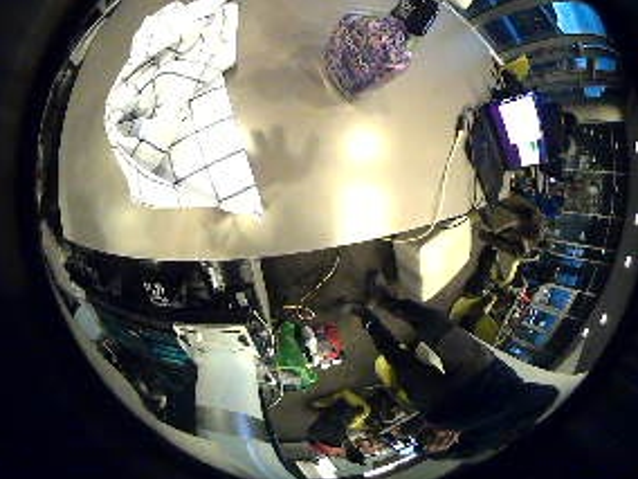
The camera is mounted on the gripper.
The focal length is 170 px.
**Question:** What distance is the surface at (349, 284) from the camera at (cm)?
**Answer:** 126.0 cm.

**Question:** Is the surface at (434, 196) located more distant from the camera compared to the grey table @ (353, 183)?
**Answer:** Yes.

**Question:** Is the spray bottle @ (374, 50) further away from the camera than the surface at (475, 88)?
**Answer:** No.

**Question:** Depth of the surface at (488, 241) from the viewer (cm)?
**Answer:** 140.4 cm.

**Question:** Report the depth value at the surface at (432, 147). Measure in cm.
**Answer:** 29.9 cm.

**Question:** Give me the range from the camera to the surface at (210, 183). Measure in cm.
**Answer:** 21.9 cm.

